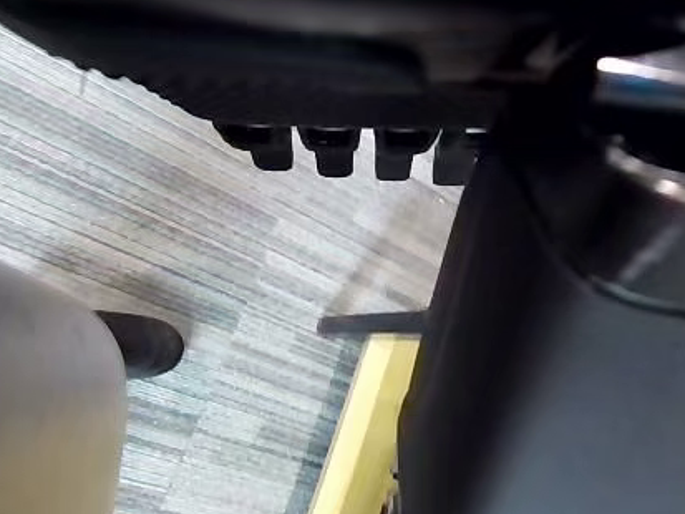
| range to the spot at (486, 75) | 52 mm |
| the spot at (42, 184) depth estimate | 480 mm |
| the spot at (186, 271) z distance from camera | 524 mm |
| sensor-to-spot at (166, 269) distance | 517 mm |
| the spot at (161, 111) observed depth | 520 mm |
